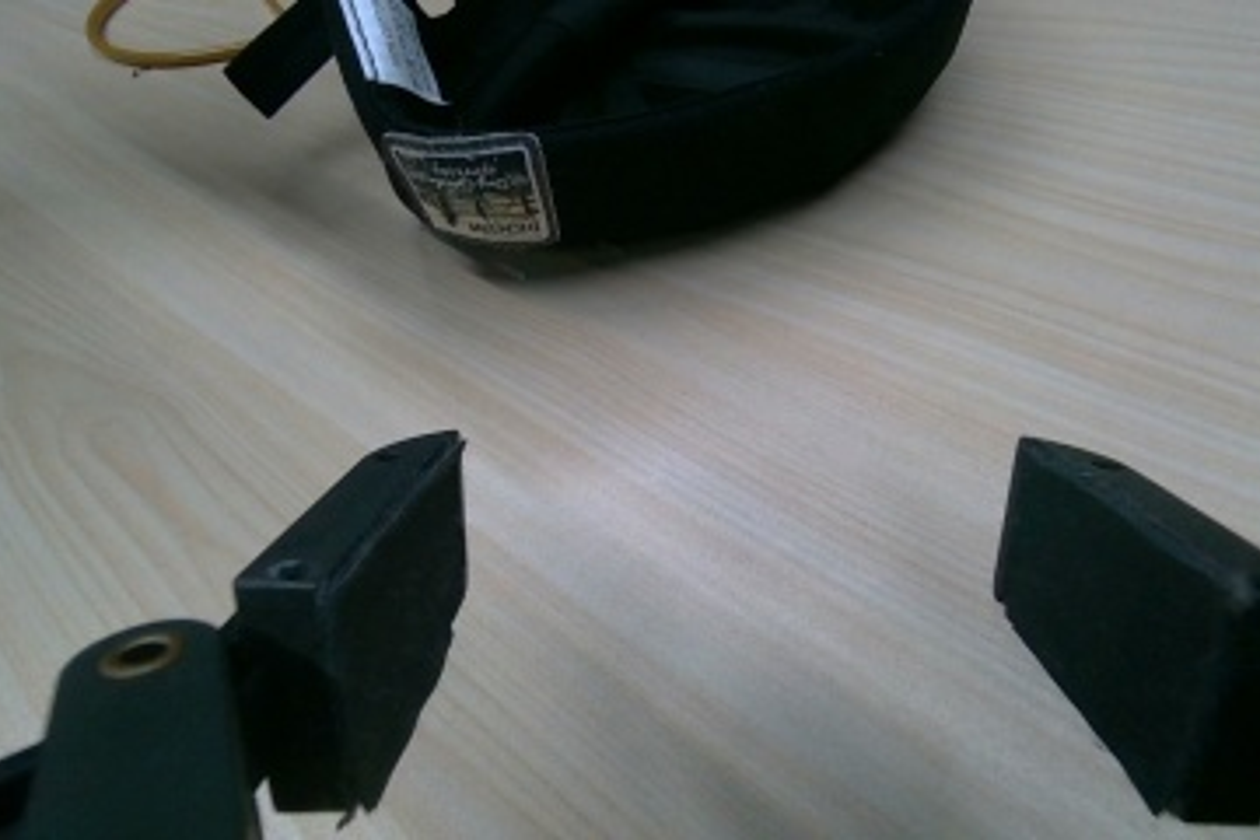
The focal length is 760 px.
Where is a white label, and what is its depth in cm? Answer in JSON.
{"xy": [404, 71], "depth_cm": 17.2}
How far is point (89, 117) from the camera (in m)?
0.312
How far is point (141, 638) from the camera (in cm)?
6.1
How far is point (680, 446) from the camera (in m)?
0.164
